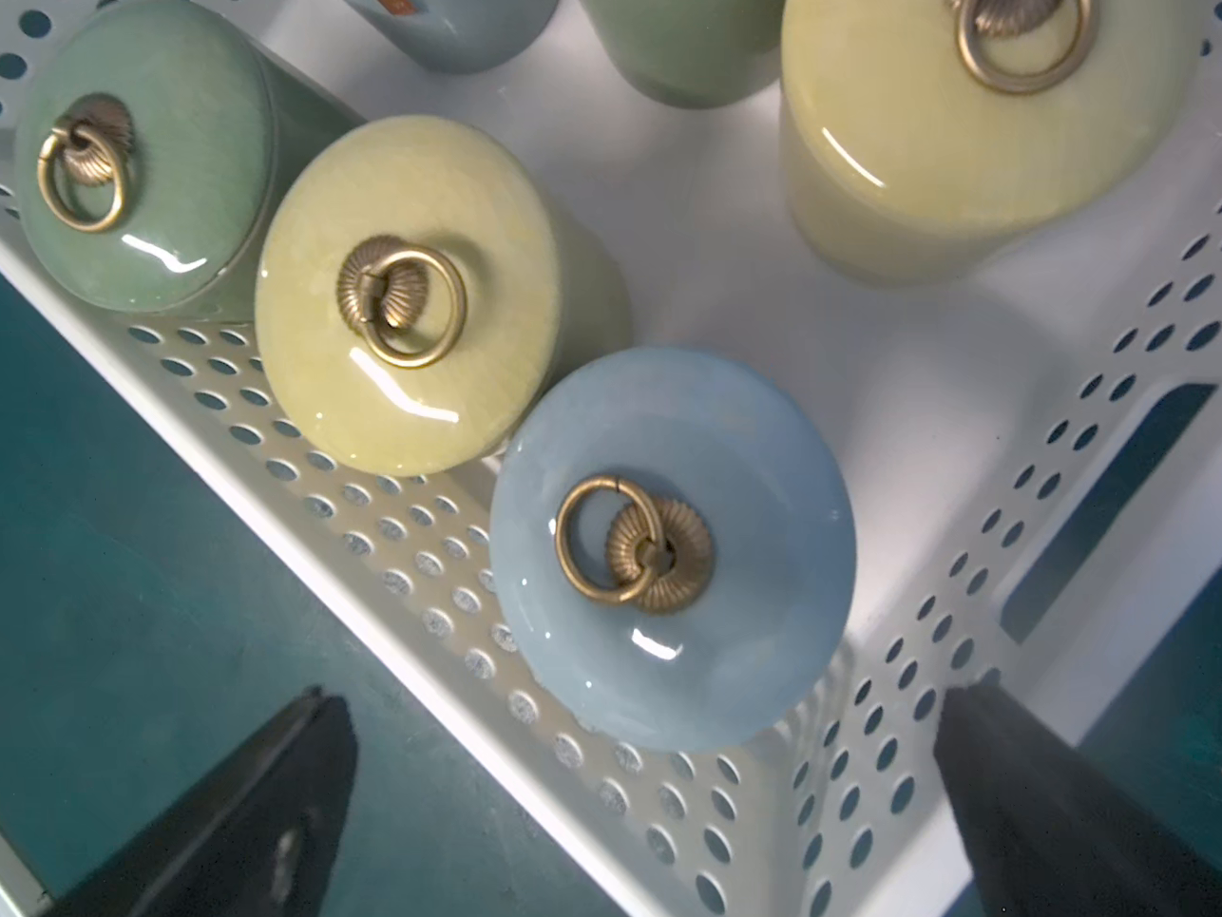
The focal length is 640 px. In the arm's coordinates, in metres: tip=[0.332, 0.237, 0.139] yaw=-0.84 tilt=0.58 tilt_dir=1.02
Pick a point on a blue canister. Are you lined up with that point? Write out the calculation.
Blue canister: pixel (680, 632)
Where the gripper would land: (668, 664)
Error right in the image ≈ 0.003 m
Error up in the image ≈ 0.006 m
Image right, in the arm's axes = (cos(yaw), sin(yaw)) = (cos(-0.84), sin(-0.84)) = (0.667, -0.745)
Image up, in the arm's axes = (-sin(yaw), cos(yaw)) = (0.745, 0.667)
Move = error right · image right + error up · image up = 0.003 · (0.667, -0.745) + 0.006 · (0.745, 0.667) = (0.006, 0.002) m
Target = tip + move = (0.332, 0.237) + (0.006, 0.002) = (0.338, 0.239) m
Distance to move = √(0.006² + 0.002²) = 0.006 m
Lined up (within 0.02 m)? 0.006 < 0.02, so yes
